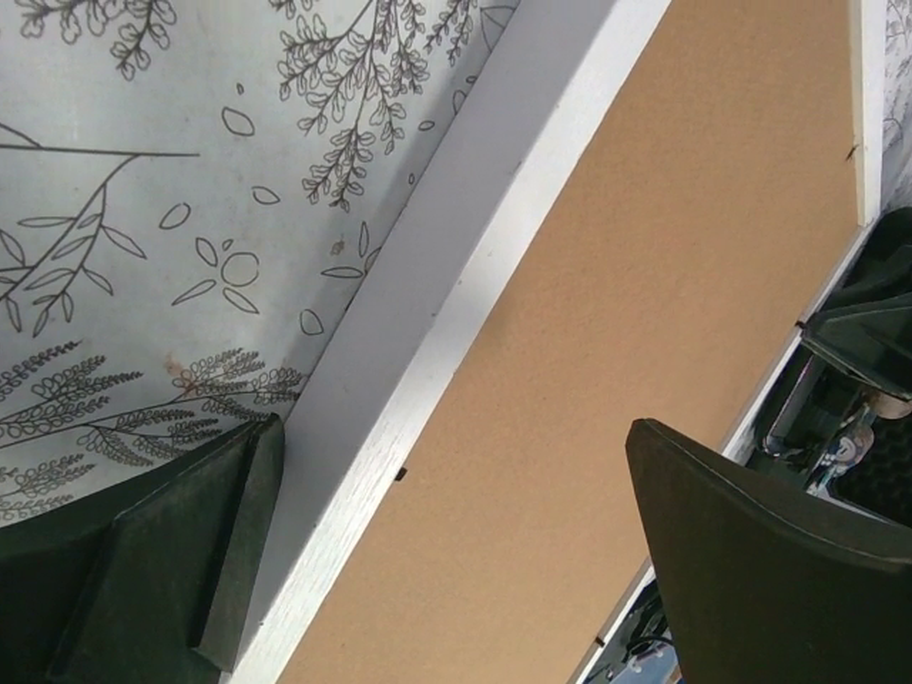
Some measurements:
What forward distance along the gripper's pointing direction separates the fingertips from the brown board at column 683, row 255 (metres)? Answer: 0.100 metres forward.
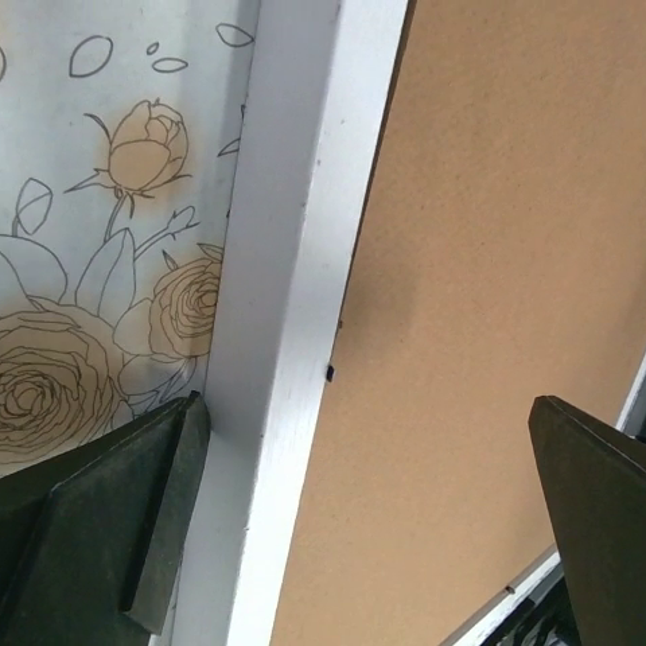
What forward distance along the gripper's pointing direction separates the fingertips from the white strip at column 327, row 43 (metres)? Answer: 0.034 metres forward.
